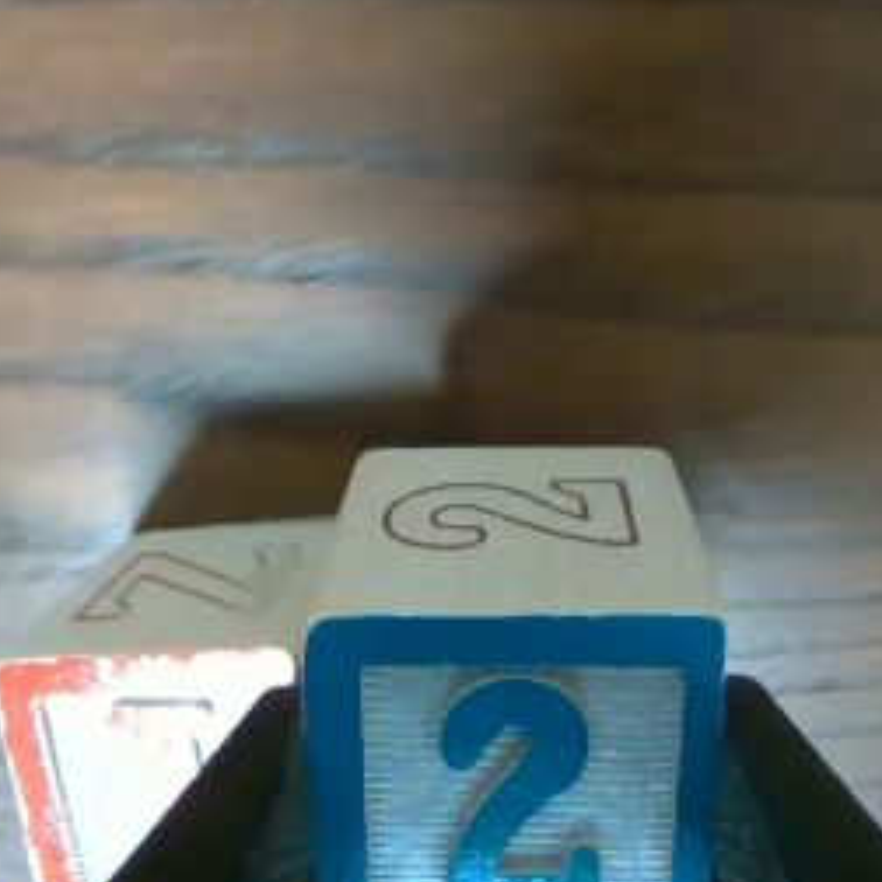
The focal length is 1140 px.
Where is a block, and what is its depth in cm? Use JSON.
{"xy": [516, 621], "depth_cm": 7.7}
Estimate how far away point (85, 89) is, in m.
0.119
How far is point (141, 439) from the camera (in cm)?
12.7
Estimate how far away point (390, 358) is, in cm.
12.2
